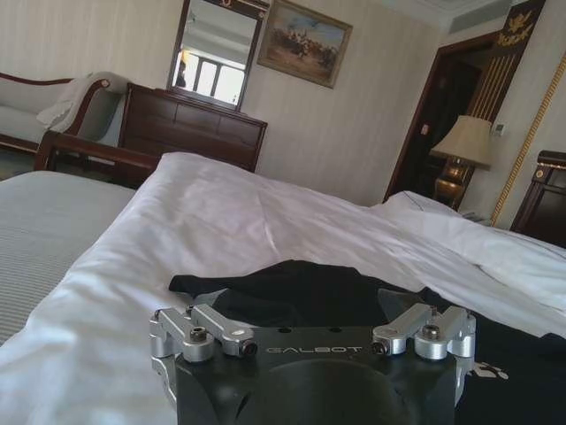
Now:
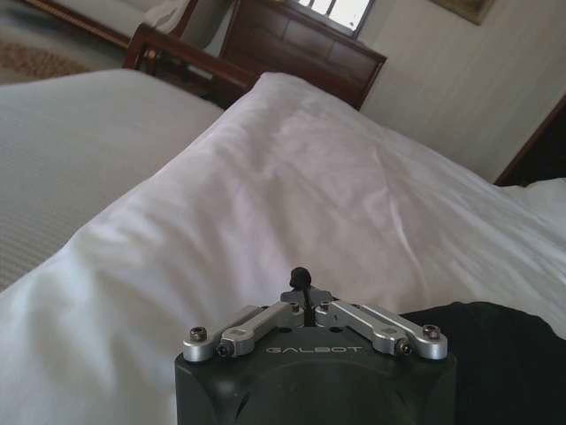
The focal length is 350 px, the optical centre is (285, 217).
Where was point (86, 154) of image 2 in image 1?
[31, 241]
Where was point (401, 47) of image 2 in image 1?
[277, 112]
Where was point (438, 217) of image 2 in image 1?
[303, 231]
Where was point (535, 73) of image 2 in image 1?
[383, 117]
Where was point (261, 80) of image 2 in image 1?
[162, 160]
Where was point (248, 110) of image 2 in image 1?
[157, 185]
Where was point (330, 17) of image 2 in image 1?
[214, 97]
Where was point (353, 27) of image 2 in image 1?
[235, 103]
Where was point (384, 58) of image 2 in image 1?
[265, 124]
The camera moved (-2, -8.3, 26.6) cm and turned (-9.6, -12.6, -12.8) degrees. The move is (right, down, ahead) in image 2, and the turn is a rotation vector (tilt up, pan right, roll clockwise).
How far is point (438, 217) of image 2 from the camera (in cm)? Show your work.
Match in image 1: (303, 231)
Lens distortion: small
With the camera's turn undone = (303, 231) rotated by (9.6, 12.6, 12.8) degrees = (385, 185)
Disparity in x = 385 - 438 = -53 px
Pixels from centre = 385 - 285 = 100 px
Depth = (focal length · move right - pixels from centre · move ahead) / disparity = (350 · (-2) - 100 · 26.6) / (-53) = (-700 - 2660) / (-53) = -3360 / (-53) = 63.4 cm
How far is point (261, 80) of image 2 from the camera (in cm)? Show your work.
Match in image 1: (162, 160)
Lens distortion: small
With the camera's turn undone = (162, 160) rotated by (9.6, 12.6, 12.8) degrees = (261, 84)
Disparity in y = 84 - 80 = 4 px, too small to triangulate
Estimated depth ≈ 122.5 cm
